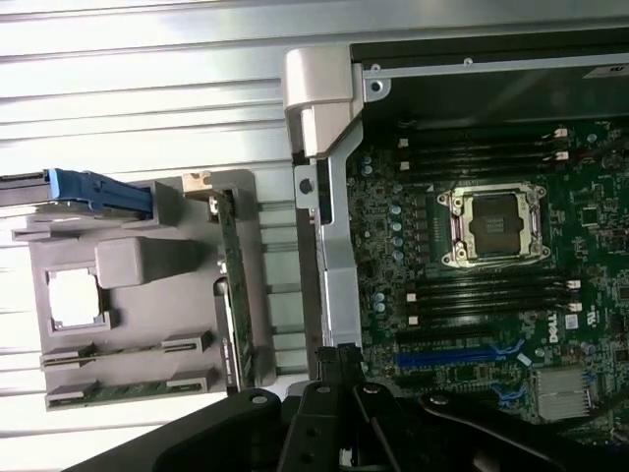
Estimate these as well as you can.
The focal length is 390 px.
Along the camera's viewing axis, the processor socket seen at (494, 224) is 35.4 cm out.
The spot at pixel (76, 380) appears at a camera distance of 36.2 cm.
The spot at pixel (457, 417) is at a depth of 9.3 cm.
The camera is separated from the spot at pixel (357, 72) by 20.5 cm.
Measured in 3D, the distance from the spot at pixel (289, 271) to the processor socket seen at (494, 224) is 19.6 cm.
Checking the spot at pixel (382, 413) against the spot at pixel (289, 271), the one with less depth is the spot at pixel (382, 413).
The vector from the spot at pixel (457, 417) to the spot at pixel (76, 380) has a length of 38.3 cm.
